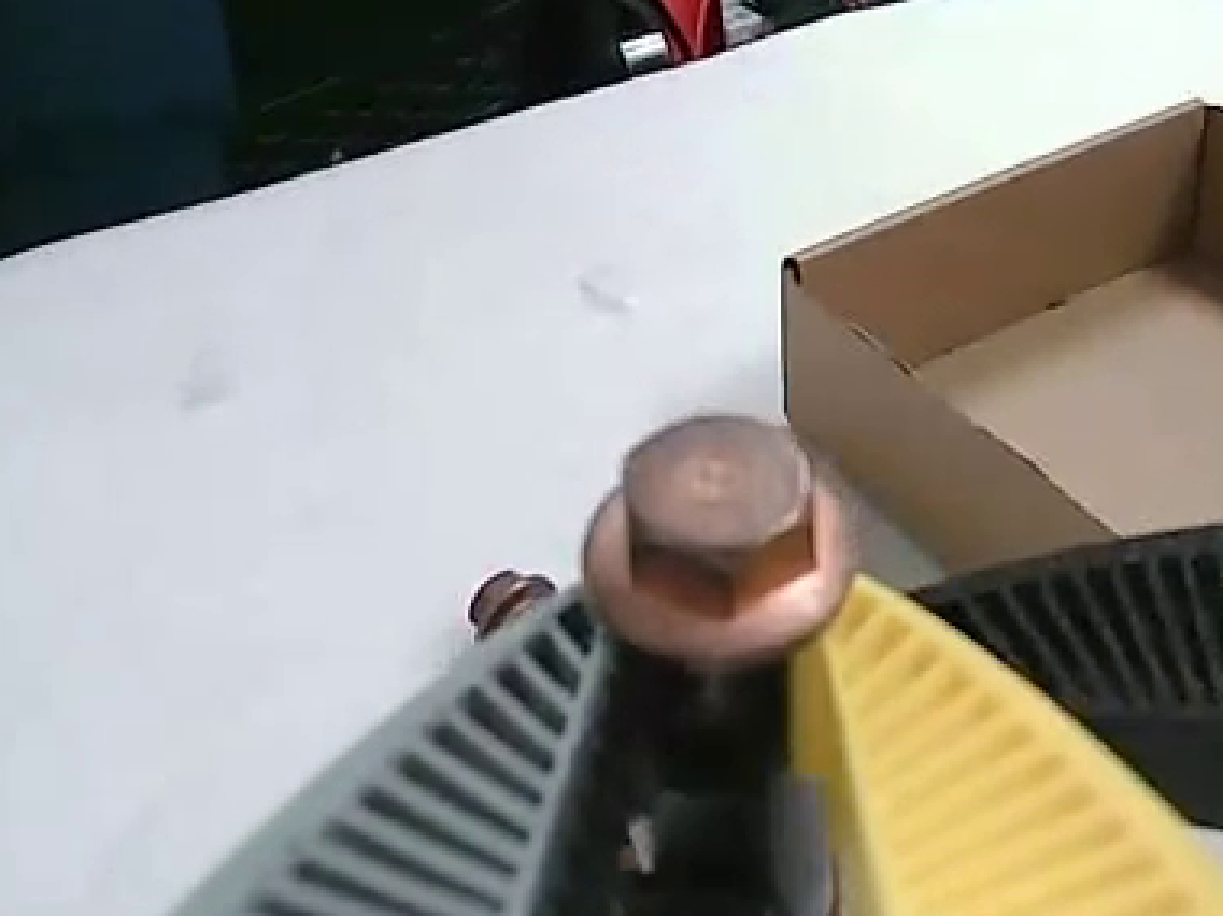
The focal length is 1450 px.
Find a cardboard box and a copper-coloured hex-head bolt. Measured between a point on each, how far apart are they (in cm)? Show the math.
Cardboard box: at (1172, 324), depth: about 46.2 cm
Copper-coloured hex-head bolt: at (721, 549), depth: about 11.1 cm
Difference in the image plane: about 12.6 cm
Depth difference = 46.2 - 11.1 = 35.1 cm
Straight-line distance = sqrt(difference in the image plane^2 + depth difference^2) = sqrt(12.6^2 + 35.1^2) = 37.3 cm
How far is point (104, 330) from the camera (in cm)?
48.5
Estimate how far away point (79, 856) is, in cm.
31.3
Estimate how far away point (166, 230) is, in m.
0.541
